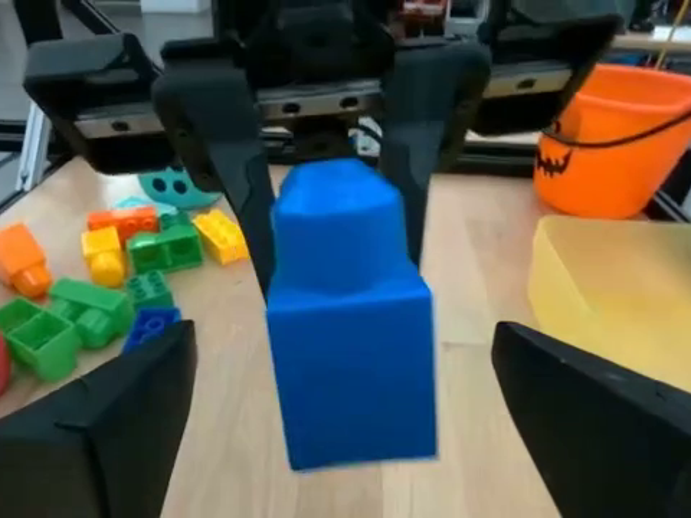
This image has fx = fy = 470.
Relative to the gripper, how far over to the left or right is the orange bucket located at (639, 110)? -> Approximately 0.279 m to the right.
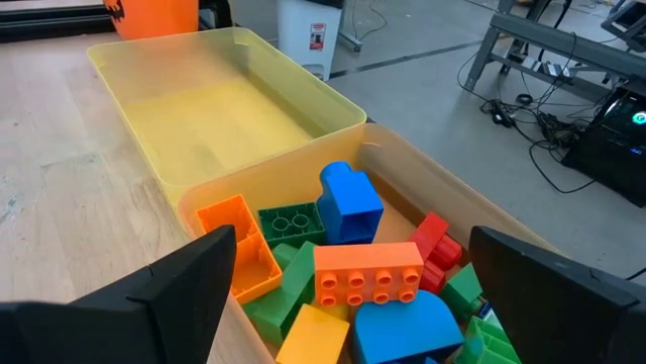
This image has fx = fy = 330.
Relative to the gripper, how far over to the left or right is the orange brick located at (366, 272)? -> Approximately 0.014 m to the right.
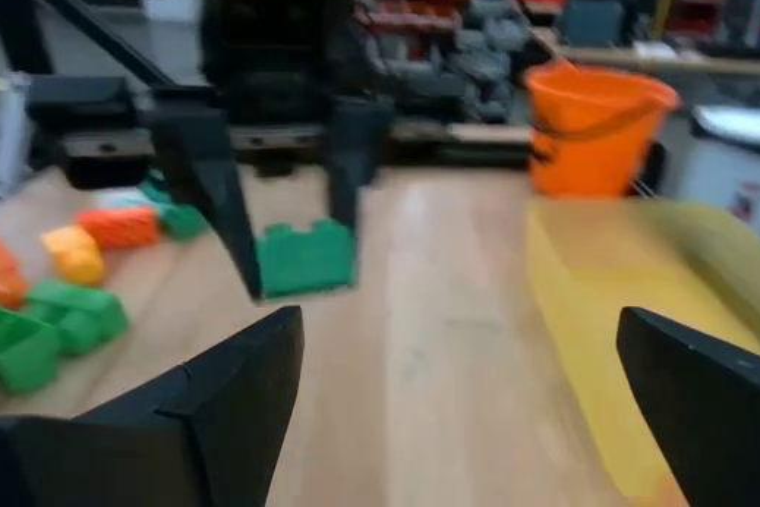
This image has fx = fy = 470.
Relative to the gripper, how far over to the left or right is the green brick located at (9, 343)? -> Approximately 0.269 m to the left.
